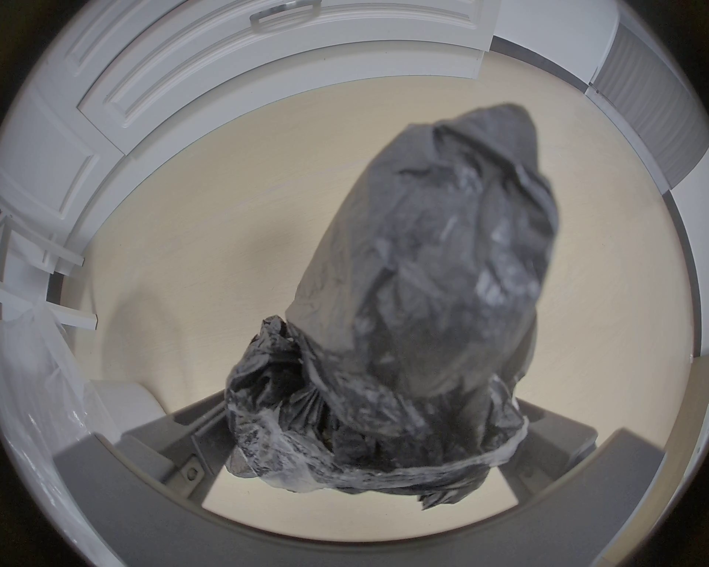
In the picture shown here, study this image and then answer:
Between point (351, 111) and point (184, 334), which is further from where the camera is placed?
point (351, 111)

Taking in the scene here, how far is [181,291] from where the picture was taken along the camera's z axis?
0.583 feet

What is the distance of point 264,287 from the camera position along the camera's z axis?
6.67 inches

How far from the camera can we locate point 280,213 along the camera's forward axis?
0.621 feet

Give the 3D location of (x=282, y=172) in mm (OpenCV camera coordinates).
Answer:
(-88, -136, 206)

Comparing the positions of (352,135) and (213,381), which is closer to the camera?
(213,381)

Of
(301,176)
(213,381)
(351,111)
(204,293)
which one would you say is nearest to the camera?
(213,381)

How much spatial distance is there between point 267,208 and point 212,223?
0.260 feet

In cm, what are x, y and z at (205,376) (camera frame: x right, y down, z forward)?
(-15.2, 9.4, 15.2)

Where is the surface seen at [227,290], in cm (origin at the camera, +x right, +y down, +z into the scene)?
(-12.9, 0.7, 17.2)

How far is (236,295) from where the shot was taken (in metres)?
0.170

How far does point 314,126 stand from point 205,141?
24.2cm

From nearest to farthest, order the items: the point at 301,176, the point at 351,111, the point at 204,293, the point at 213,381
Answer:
1. the point at 213,381
2. the point at 204,293
3. the point at 301,176
4. the point at 351,111

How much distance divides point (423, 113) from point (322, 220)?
0.245 meters

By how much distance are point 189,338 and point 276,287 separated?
0.396 ft

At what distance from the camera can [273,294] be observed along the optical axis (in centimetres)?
16.7

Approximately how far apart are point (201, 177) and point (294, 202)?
199mm

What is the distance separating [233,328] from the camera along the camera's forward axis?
16.2cm

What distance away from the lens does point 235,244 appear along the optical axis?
0.185 m

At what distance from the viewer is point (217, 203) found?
8.09 inches

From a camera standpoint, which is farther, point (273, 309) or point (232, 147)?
point (232, 147)

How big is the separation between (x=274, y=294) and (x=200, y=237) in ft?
0.453

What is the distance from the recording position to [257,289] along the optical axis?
0.169 metres
